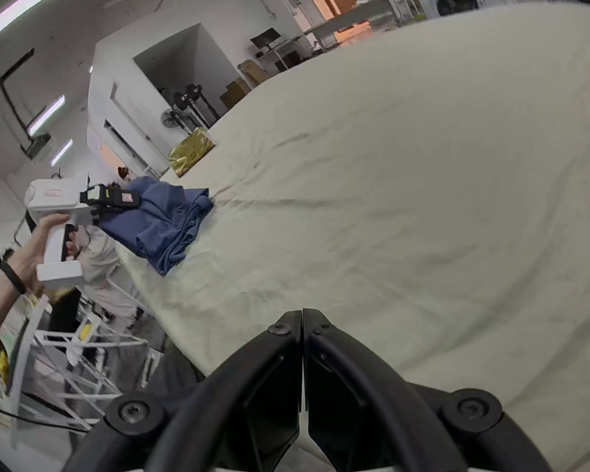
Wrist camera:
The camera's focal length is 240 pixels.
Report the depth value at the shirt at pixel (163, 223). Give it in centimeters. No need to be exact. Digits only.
38

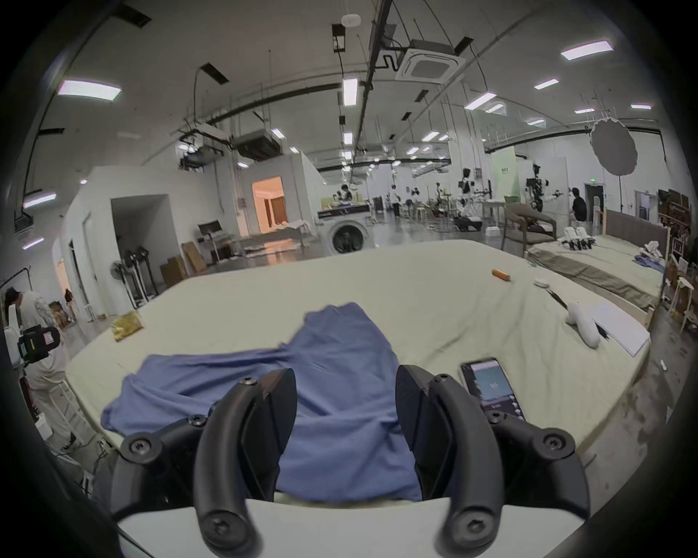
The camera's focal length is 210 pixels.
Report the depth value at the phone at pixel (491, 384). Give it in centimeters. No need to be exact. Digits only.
23

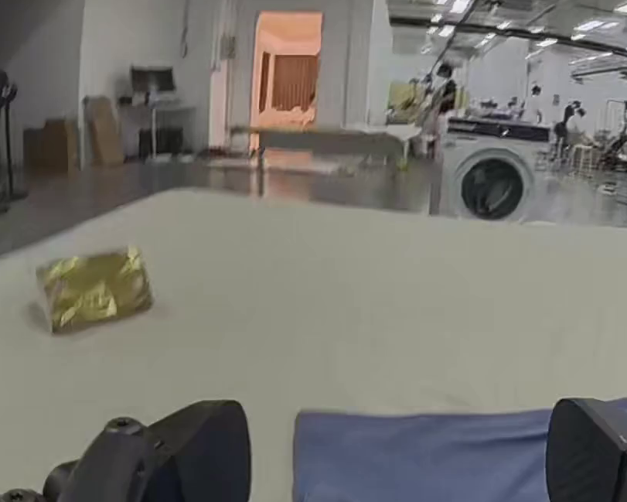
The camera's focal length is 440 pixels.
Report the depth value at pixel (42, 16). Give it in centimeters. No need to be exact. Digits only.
452

